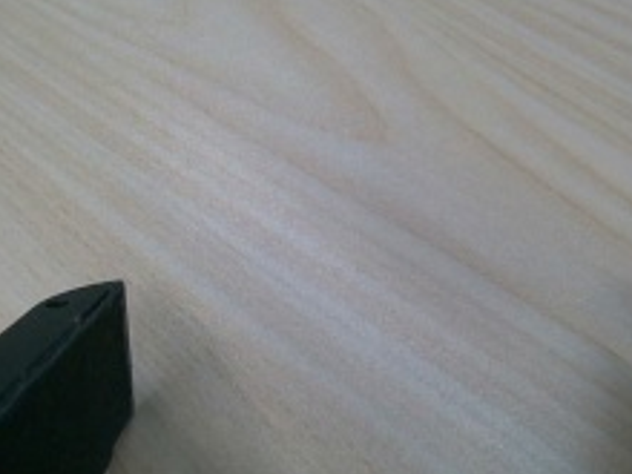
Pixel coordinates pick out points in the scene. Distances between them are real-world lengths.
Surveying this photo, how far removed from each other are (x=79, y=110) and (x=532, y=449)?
11.0 cm

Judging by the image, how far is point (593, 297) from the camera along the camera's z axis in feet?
0.36

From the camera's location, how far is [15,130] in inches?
5.18

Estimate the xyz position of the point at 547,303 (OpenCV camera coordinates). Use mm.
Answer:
(41, 12, 110)

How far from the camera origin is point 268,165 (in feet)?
0.41

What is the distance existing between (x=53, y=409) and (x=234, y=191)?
6.6 cm

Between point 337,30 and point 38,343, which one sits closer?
point 38,343

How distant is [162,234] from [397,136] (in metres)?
0.05

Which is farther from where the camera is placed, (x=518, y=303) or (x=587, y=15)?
(x=587, y=15)

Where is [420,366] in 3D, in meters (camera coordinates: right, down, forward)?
(0.018, 0.022, 0.104)

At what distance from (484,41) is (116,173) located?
8.6cm

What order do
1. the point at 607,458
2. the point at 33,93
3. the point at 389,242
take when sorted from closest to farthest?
the point at 607,458 < the point at 389,242 < the point at 33,93

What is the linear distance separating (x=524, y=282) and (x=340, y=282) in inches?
1.31

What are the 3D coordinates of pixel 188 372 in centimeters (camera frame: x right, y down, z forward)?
(-2.1, 2.3, 10.4)

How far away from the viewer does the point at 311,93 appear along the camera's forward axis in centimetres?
13.6

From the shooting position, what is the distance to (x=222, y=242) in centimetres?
11.7

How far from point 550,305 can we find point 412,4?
80 millimetres

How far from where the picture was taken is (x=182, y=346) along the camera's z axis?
0.11m

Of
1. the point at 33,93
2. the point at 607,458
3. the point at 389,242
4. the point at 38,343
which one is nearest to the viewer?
the point at 38,343

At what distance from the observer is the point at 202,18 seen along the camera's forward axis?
0.485 feet

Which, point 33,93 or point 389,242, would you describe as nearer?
point 389,242

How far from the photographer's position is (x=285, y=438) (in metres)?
0.10

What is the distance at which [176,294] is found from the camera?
0.11 meters
